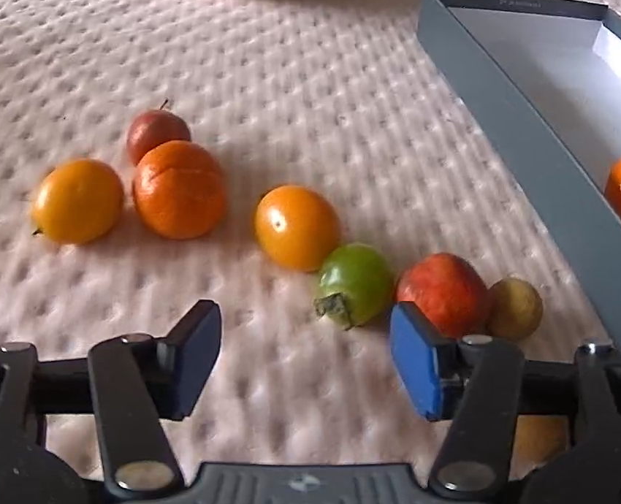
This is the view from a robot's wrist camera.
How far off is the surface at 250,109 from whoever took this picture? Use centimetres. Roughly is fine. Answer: roughly 28 centimetres
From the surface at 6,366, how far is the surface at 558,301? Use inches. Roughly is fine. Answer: roughly 8 inches
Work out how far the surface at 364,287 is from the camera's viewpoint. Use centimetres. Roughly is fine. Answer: roughly 19 centimetres
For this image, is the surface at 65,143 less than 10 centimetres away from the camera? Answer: no
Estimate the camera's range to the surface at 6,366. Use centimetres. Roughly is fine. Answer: roughly 9 centimetres
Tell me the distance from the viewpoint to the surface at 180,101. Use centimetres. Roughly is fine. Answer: roughly 28 centimetres
